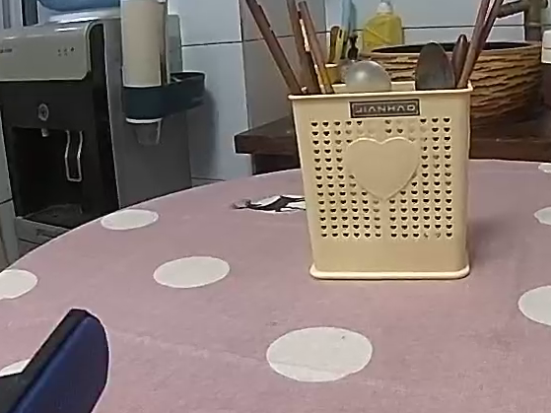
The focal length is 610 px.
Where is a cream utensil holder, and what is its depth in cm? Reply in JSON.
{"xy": [384, 164], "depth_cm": 47.1}
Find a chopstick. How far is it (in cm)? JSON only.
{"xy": [286, 70], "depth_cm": 47.4}
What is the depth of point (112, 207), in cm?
111.4
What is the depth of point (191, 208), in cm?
71.7
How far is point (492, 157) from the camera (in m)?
1.002
